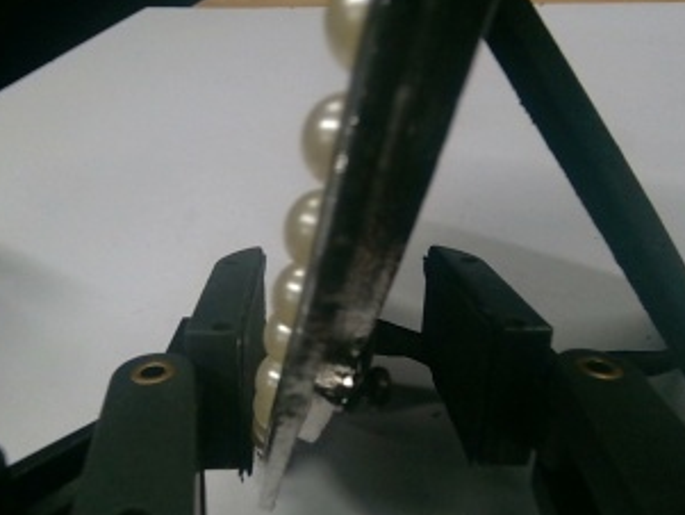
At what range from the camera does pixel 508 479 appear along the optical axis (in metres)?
0.127

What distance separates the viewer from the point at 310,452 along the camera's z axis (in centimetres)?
14.0

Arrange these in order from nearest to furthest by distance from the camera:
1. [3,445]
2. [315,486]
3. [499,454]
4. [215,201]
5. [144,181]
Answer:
[499,454] < [315,486] < [3,445] < [215,201] < [144,181]

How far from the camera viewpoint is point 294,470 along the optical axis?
0.448 ft

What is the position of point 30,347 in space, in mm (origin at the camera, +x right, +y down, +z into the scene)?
(-124, 36, 187)

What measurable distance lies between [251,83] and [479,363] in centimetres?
29.0

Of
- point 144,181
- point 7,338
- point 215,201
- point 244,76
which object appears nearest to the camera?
point 7,338

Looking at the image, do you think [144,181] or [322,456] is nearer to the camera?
[322,456]

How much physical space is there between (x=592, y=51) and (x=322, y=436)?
9.76 inches

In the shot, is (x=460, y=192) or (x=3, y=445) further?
(x=460, y=192)

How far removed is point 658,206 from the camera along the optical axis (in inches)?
7.26

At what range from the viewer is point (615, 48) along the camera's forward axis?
0.270 meters

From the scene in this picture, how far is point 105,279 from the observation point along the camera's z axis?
20.9cm

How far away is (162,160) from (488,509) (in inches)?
9.19

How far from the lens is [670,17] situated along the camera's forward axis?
283mm

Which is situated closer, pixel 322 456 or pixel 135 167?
pixel 322 456

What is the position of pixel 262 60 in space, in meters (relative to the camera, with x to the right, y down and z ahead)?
(-0.057, -0.140, 0.347)

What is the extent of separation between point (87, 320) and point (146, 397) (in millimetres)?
154

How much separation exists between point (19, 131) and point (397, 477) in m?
0.359

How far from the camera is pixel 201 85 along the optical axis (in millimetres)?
338

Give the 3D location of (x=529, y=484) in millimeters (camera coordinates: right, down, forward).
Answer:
(46, 56, 125)

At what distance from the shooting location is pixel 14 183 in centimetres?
28.5

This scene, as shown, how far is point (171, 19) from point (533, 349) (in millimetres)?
492
